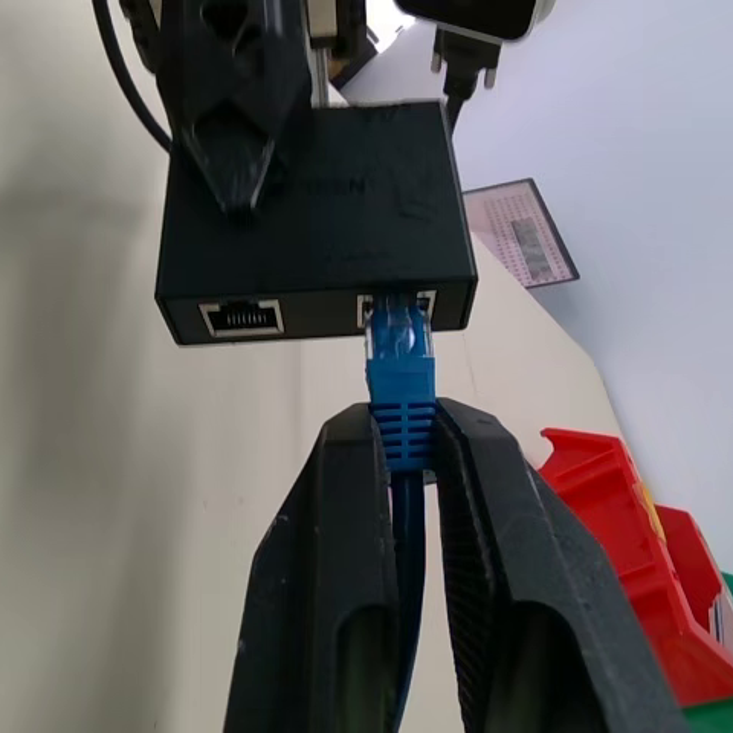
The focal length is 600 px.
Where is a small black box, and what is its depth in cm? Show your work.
Pixel: (365, 217)
Edge pixels: (163, 231), (463, 214)
Span in the image = √((463 − 163)² + (231 − 214)²) = 300 px
Real span ≈ 5.7 cm
Distance = focal length × real span ÷ span in the image = 600 × 5.7 ÷ 300 = 11.4 cm
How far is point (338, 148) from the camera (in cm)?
12.5
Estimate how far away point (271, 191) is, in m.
0.12
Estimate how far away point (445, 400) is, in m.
0.10
